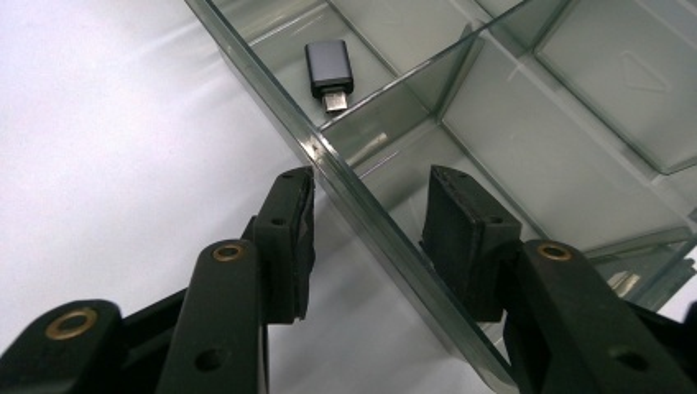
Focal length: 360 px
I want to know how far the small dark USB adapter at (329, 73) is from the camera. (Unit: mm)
118
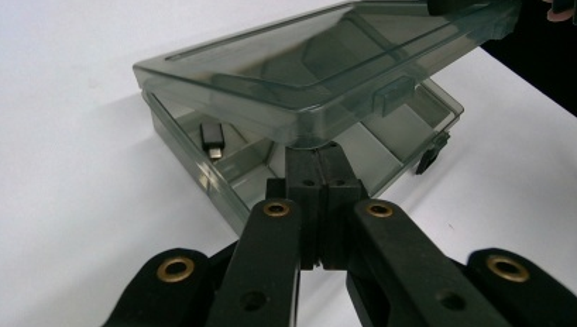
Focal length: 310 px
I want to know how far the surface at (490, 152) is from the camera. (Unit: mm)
291
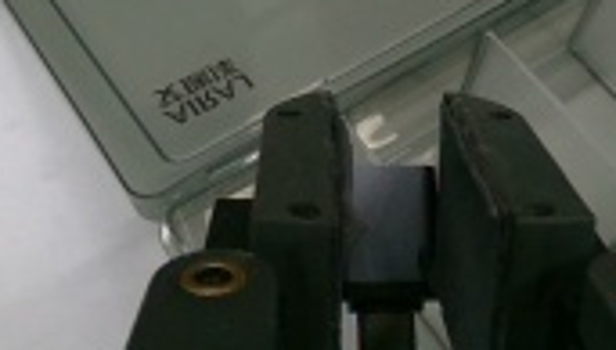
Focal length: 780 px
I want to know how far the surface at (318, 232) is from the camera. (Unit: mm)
79
